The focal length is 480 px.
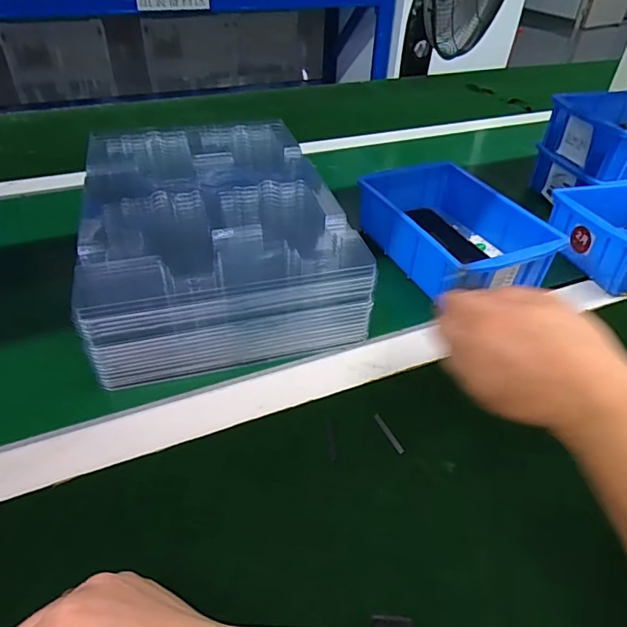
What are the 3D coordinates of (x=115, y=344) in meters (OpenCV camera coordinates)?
(-0.146, 0.023, 0.352)

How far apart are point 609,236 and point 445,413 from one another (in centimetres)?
27.1

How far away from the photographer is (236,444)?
0.341 meters

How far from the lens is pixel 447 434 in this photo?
35.0cm

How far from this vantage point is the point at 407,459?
336 millimetres

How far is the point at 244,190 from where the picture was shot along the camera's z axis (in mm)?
466

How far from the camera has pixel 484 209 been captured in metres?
0.540

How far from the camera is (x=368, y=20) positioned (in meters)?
2.178

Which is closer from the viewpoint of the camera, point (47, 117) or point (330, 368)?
point (330, 368)

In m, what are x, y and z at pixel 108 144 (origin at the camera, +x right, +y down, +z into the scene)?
(-0.223, -0.184, 0.522)

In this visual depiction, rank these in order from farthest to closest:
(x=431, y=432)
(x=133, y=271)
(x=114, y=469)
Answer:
(x=133, y=271), (x=431, y=432), (x=114, y=469)

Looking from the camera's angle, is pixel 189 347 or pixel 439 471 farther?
pixel 189 347

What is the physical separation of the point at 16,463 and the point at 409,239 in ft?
1.248

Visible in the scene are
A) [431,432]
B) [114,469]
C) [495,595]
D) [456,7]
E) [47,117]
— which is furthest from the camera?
[456,7]

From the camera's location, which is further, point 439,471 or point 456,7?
point 456,7

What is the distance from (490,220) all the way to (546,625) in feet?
1.298

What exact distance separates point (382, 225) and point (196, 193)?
197 millimetres

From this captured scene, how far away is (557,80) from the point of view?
1.006 metres

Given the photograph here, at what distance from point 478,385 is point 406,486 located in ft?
0.286

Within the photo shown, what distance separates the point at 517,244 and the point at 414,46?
86.4cm

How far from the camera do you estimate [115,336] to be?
1.148 feet

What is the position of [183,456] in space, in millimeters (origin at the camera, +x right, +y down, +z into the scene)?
(-90, 99, 327)

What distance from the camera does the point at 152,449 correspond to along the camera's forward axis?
331 mm
